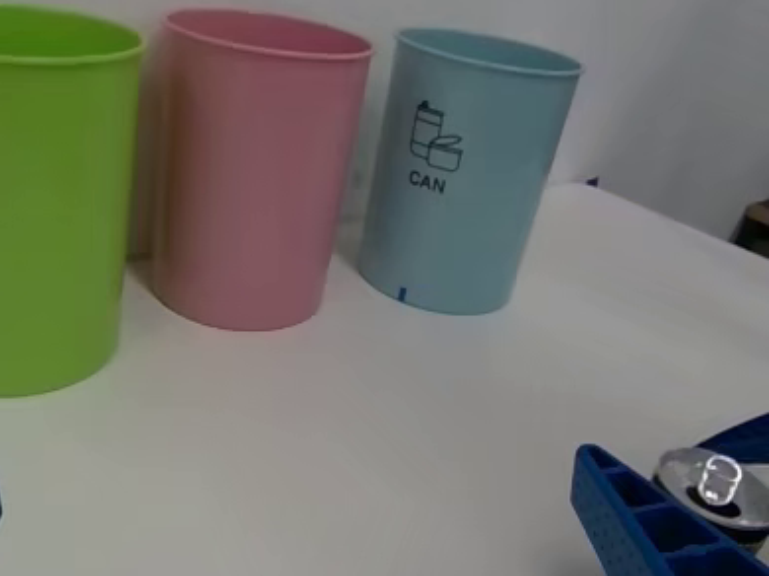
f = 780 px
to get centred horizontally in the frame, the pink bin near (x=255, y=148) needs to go right.
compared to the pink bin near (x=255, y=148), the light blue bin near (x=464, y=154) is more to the right in this shot.
